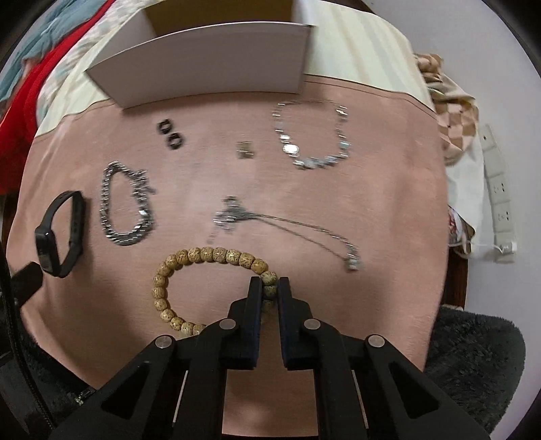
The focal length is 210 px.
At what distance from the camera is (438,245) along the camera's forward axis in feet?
0.455

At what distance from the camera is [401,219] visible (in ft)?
0.462

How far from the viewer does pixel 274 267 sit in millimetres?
136

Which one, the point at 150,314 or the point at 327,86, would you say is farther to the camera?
the point at 327,86

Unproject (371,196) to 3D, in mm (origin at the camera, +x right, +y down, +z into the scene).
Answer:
(77, -25, 143)

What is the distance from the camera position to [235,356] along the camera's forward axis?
0.062 meters

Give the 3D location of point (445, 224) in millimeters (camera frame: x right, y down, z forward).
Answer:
(164, -5, 142)

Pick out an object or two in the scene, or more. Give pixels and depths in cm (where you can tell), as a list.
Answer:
- tan wooden bead bracelet (202, 254)
- chunky silver chain bracelet (124, 206)
- grey fuzzy cloth (473, 365)
- open white cardboard box (216, 68): 12.7 cm
- white power strip (500, 189)
- silver link bracelet (311, 135)

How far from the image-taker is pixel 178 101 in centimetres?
15.3

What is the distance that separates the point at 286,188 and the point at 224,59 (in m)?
0.115

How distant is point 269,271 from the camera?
0.434 ft

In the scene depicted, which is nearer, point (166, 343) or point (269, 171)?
point (166, 343)

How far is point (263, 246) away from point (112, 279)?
0.424 feet

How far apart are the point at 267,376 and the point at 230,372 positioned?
2.7cm

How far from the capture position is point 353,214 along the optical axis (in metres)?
0.141

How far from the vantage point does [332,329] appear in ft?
0.229

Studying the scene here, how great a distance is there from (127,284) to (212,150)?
0.410 feet
